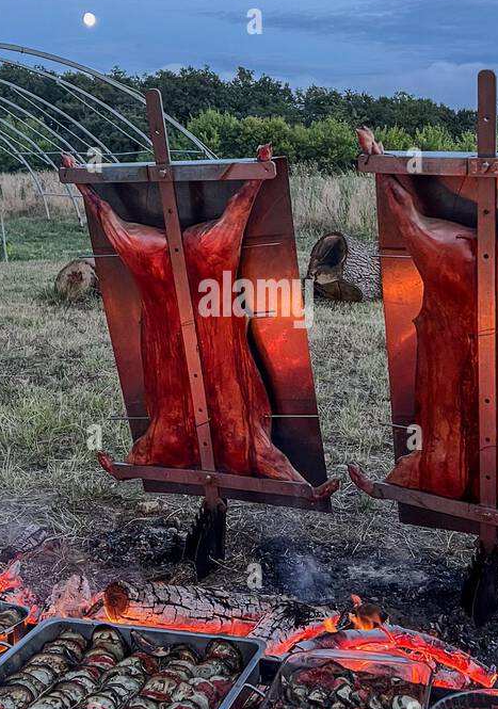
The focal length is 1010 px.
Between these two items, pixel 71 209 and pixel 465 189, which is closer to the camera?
pixel 465 189

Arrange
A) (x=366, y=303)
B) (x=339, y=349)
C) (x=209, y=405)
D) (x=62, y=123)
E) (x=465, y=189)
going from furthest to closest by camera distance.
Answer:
(x=62, y=123)
(x=366, y=303)
(x=339, y=349)
(x=209, y=405)
(x=465, y=189)

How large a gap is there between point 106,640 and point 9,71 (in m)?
23.9

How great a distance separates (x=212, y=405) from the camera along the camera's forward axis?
216 inches

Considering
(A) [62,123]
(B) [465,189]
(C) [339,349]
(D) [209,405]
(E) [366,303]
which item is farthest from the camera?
(A) [62,123]

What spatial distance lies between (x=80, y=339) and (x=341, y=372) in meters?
3.65

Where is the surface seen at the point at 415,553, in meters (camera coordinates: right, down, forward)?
(1.08, 1.30, 6.57)

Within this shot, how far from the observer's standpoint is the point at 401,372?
516 cm

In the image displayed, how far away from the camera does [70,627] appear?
452 cm

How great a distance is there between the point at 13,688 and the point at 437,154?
2909 mm

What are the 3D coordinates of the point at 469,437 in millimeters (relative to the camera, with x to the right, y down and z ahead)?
(1090, 410, 4982)

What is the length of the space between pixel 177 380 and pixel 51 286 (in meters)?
11.8

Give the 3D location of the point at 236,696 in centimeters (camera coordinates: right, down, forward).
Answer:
(-5, 131, 388)

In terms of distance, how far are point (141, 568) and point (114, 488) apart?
157 cm

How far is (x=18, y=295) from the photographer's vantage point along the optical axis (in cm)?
1626

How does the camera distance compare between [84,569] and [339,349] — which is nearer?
[84,569]

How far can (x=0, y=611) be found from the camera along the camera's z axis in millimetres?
4694

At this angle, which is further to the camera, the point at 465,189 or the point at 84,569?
the point at 84,569

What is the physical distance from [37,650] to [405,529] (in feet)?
11.0

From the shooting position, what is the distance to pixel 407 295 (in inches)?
196

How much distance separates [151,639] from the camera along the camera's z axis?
14.5ft

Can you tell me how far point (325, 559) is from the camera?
651 cm

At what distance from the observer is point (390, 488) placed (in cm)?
525
